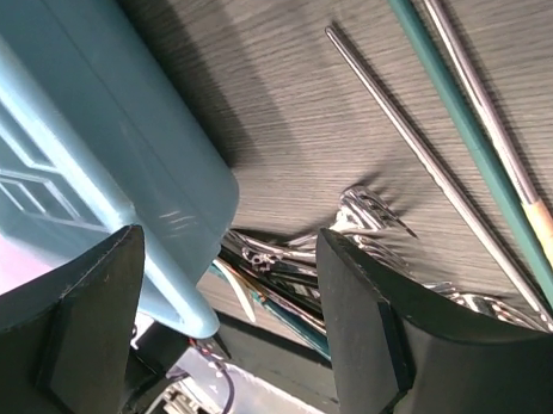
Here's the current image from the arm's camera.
Depth to the spot at x=23, y=208, please.
(a) 58 centimetres
(b) 111 centimetres
(a)
How far is the spot at x=56, y=328 to the spot at x=366, y=191?
(a) 10 centimetres
(b) 17 centimetres
(b)
Is the separation between the spot at x=326, y=270 and the camera under 7 centimetres?
(a) Yes
(b) No
(b)
If you measured from the camera, would the spot at x=56, y=328 or the spot at x=366, y=191 be closer?
(a) the spot at x=366, y=191
(b) the spot at x=56, y=328
(b)
How far apart, point to point, are the spot at x=111, y=339 and the spot at x=23, y=208?
(a) 55 centimetres
(b) 100 centimetres
(c) 182 centimetres
(a)
distance from camera to the spot at x=196, y=356?
(a) 123 centimetres
(b) 78 centimetres
(c) 49 centimetres
(d) 195 centimetres
(b)
depth from camera for the spot at x=111, y=339
(a) 11 centimetres
(b) 5 centimetres
(c) 23 centimetres
(d) 2 centimetres
(a)
